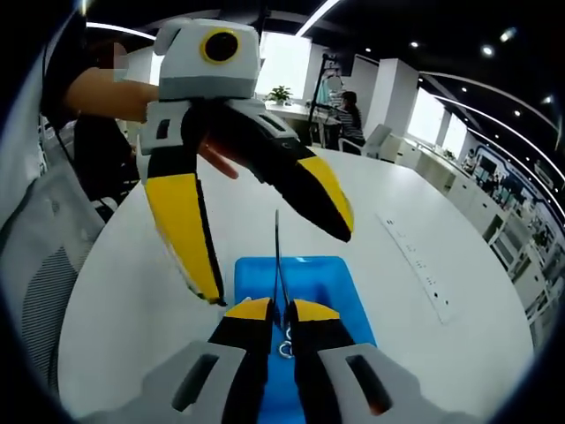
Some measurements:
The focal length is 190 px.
the spot at (x=332, y=273) distance to camera: 8 inches
measured depth of the spot at (x=200, y=345): 2 inches
range to the spot at (x=138, y=231): 10 inches
the spot at (x=182, y=96) depth (from camera): 4 inches
the spot at (x=282, y=109) depth value: 80 inches
